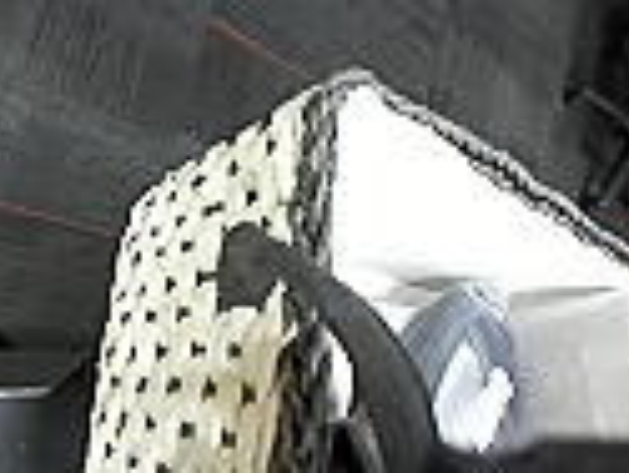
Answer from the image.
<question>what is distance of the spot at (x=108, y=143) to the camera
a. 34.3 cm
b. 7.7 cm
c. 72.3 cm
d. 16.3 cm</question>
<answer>c.</answer>
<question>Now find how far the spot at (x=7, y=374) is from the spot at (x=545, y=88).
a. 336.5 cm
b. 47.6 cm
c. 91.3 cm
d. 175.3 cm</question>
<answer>d.</answer>
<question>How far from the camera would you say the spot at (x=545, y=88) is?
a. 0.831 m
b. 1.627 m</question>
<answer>b.</answer>
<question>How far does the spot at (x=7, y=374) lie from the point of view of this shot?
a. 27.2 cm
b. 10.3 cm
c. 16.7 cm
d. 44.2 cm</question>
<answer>d.</answer>
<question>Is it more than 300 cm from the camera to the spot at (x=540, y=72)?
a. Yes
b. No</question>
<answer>b.</answer>
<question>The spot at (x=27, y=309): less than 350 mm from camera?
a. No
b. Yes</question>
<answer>a.</answer>
